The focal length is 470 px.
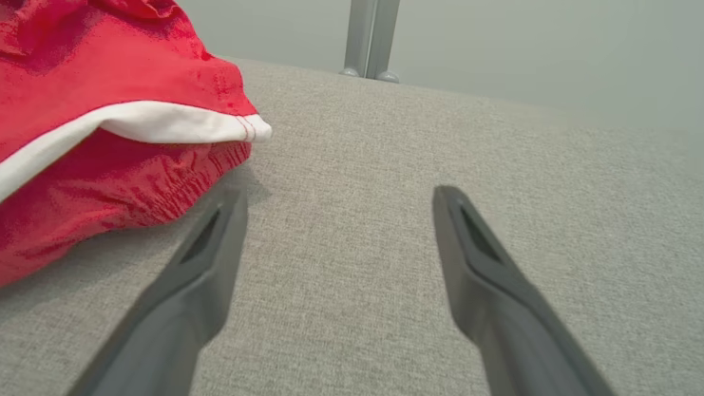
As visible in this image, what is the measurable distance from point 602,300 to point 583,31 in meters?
0.585

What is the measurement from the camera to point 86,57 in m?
0.231

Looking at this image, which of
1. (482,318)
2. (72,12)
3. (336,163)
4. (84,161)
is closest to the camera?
(482,318)

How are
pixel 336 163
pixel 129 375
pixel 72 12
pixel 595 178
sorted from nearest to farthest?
1. pixel 129 375
2. pixel 72 12
3. pixel 336 163
4. pixel 595 178

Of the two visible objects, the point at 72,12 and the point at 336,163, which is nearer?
the point at 72,12

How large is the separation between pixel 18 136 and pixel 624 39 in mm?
786

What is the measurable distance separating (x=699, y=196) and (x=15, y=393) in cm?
43.3

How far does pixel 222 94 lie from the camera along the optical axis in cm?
25.0

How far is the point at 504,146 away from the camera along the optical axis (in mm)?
368

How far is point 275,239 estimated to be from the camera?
0.249 metres

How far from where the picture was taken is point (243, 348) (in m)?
0.202

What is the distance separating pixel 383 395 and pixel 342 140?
0.186m

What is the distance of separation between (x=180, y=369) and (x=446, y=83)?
29.85 inches

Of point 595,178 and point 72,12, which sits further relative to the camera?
point 595,178

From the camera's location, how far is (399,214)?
281 millimetres

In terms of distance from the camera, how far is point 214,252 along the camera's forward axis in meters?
0.087

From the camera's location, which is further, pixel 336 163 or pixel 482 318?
pixel 336 163

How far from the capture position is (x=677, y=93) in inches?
29.46

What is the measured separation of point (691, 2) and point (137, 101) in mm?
778

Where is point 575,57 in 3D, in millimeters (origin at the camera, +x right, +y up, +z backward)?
(346, 218, -730)

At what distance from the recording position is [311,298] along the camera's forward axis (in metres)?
0.225

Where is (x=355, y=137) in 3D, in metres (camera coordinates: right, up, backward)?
(0.003, 0.044, -0.341)

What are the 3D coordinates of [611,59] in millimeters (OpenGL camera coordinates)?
(399, 214, -726)
